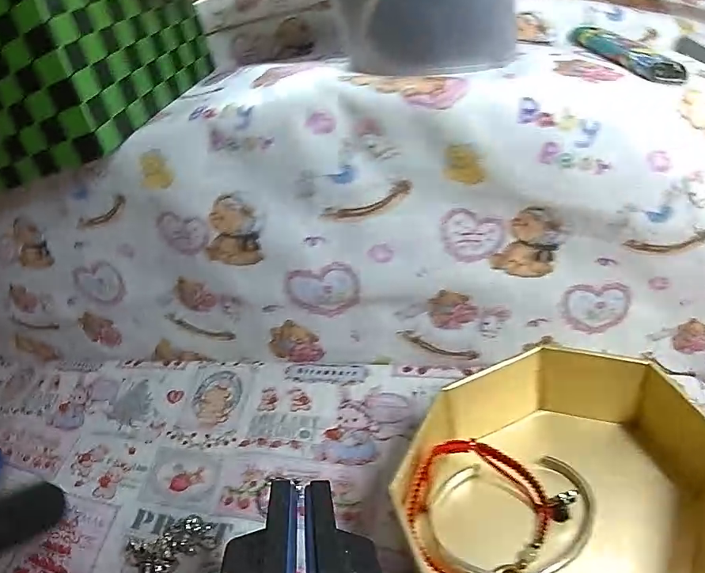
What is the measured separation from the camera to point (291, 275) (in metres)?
0.228

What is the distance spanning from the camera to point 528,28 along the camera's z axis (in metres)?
0.228

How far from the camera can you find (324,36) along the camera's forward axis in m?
0.255

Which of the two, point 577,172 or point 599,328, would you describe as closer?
point 577,172

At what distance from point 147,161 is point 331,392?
0.471ft

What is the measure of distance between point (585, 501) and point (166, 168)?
22.5cm

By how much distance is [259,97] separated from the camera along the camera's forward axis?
187mm

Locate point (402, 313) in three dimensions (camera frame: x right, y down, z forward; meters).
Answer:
(0.024, 0.012, 0.233)

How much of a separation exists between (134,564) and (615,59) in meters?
0.317

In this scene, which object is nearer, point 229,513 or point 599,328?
point 229,513

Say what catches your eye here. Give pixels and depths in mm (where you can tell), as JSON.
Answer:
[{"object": "silver bangle", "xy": [506, 525]}, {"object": "green-and-black checkered box", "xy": [16, 73], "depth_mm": 151}, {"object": "gold octagonal box", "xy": [688, 469], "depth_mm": 150}, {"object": "red cord bracelet", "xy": [427, 469]}]

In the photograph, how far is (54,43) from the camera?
144 mm

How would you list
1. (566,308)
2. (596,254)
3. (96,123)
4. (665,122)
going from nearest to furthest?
(665,122), (96,123), (596,254), (566,308)

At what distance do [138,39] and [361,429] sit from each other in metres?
0.216

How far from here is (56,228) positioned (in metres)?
0.230

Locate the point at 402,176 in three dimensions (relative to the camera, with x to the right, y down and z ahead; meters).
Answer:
(0.020, -0.044, 0.192)

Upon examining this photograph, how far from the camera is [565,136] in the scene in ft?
0.532

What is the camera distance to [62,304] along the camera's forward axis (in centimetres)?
26.6
